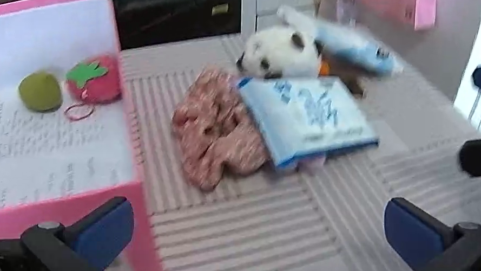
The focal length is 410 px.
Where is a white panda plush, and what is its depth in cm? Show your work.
Pixel: (275, 52)
Endpoints: (243, 52), (320, 52)
Apparent size = 320 - 243 = 77 px
Actual size ≈ 7.7 cm
Depth = focal length · actual size / apparent size = 410 · 7.7 / 77 = 41.0 cm
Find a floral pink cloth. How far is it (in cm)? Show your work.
Pixel: (218, 136)
Endpoints: (178, 141), (248, 113)
Apparent size = √((248 - 178)² + (141 - 113)²) = 75 px
Actual size ≈ 6.7 cm
Depth = focal length · actual size / apparent size = 410 · 6.7 / 75 = 36.6 cm
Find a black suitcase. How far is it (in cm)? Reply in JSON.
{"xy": [203, 6], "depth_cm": 103.1}
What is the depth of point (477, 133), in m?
0.410
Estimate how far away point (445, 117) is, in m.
0.430
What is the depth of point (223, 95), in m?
0.355
